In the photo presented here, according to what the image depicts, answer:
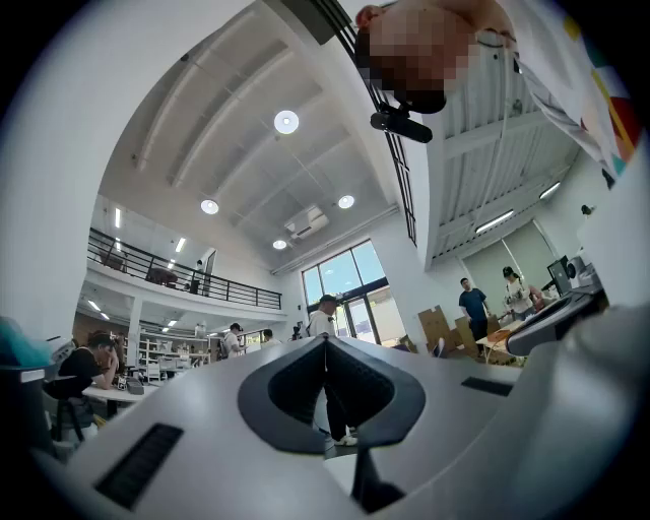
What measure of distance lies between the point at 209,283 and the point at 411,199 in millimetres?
6459

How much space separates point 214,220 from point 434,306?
26.815 ft

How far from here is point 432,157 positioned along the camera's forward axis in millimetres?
1258

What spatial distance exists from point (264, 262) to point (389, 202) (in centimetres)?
574.5

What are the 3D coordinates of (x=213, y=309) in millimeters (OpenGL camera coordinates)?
(-3456, -1467, -4138)

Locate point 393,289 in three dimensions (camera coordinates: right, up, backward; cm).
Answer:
(225.7, -89.4, -473.7)

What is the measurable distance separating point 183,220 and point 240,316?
388.3 cm

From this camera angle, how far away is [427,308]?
13.366 ft

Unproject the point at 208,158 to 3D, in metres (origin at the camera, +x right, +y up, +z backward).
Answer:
(-3.670, 3.305, -3.683)

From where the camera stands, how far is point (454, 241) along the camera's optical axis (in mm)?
3891

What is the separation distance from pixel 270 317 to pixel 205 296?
2.57 metres

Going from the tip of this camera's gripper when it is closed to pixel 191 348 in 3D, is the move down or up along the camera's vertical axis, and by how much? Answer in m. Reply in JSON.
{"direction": "down", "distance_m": 2.374}

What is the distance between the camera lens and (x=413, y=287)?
4.44 metres

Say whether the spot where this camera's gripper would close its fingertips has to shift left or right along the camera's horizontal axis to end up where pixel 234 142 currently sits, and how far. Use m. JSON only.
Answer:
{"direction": "left", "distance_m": 2.712}

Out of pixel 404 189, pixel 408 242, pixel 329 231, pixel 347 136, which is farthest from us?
pixel 329 231

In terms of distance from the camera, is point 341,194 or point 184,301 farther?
point 341,194

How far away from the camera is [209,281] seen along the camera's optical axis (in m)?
4.46

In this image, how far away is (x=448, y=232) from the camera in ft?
9.10

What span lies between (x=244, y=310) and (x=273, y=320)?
1344 millimetres

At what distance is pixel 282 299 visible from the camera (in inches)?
267.98

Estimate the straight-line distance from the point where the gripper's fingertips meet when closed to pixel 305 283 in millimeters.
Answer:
6908

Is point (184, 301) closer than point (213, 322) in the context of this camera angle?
Yes

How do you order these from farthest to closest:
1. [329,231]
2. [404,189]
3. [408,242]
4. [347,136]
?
[329,231] → [408,242] → [347,136] → [404,189]

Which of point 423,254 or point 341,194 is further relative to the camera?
point 341,194

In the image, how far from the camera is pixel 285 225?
564.5 cm

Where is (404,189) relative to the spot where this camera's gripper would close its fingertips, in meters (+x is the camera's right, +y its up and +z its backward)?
(1.814, 1.712, -2.965)

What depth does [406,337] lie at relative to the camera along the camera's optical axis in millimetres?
3957
